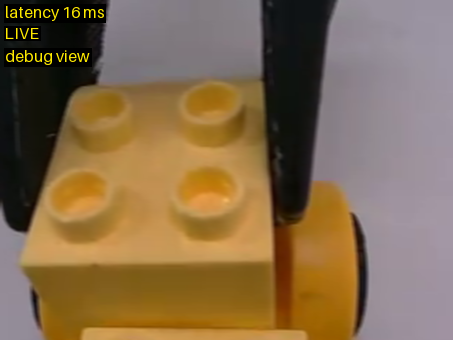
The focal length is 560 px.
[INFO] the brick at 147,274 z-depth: 72 millimeters
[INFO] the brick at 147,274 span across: 32 millimeters
